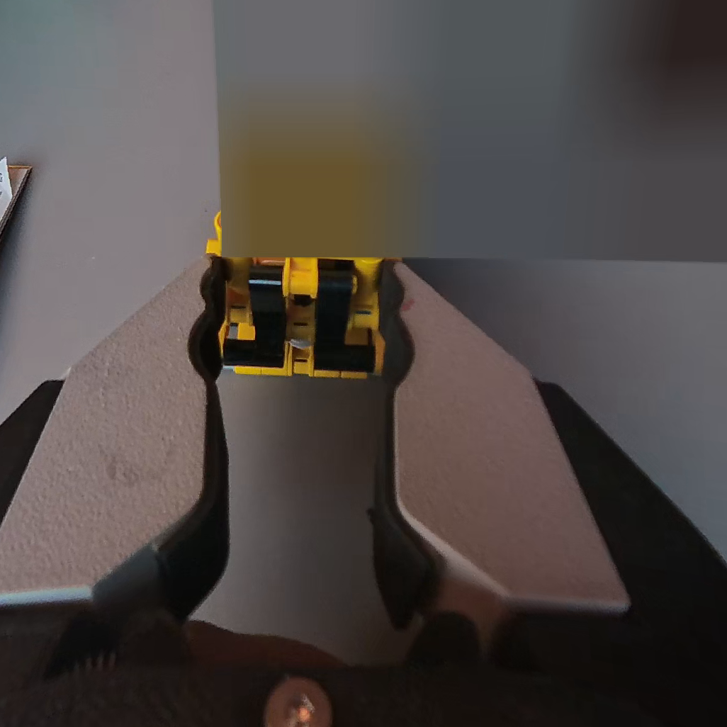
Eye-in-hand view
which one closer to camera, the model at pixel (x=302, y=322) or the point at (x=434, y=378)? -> point at (x=434, y=378)
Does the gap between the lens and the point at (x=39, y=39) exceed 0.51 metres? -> no
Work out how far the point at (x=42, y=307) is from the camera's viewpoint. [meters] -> 0.179
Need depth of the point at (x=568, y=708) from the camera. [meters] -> 0.055
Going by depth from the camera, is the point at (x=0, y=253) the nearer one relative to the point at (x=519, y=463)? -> no
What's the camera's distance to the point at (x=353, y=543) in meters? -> 0.162
